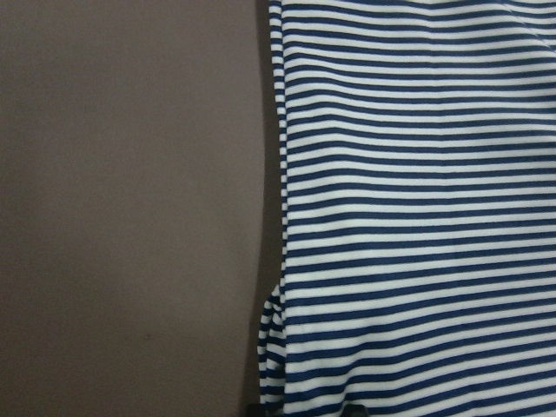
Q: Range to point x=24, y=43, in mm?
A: 180 millimeters
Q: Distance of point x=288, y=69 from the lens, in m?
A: 0.201 meters
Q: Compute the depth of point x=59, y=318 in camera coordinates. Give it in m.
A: 0.163 meters
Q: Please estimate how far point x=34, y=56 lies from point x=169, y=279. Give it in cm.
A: 11.7 centimeters
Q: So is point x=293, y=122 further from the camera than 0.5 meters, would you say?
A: No
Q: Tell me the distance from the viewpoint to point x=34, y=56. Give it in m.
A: 0.180 meters
